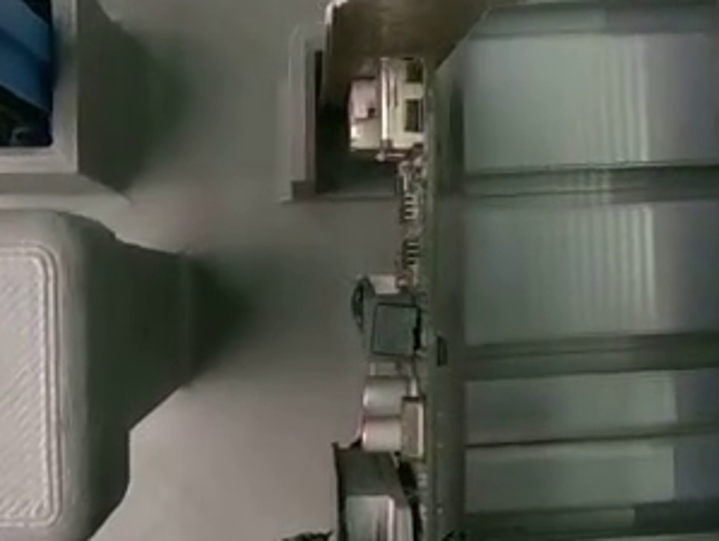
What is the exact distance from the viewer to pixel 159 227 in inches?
8.38

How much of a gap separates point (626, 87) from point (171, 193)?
0.108 meters

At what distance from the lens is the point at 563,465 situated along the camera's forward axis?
0.223 m

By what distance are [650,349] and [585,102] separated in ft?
0.196

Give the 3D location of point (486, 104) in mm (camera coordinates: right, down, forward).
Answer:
(29, -38, 222)

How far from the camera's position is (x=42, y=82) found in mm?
171

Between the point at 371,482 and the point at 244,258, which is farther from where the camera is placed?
the point at 244,258

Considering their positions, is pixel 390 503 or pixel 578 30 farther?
pixel 578 30

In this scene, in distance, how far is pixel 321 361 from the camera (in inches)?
8.47

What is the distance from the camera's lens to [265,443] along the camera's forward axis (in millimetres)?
214

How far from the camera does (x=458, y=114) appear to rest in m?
0.222

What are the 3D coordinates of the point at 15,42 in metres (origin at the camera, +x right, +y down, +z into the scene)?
(-0.057, -0.038, 0.156)

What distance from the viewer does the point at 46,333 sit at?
0.074 meters

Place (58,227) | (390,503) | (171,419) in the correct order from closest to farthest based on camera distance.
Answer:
1. (58,227)
2. (390,503)
3. (171,419)

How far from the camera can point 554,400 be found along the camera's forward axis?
0.223 m

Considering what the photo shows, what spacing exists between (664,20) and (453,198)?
0.210 feet

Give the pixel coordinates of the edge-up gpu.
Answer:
(390, 313)

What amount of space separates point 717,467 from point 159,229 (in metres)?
0.141
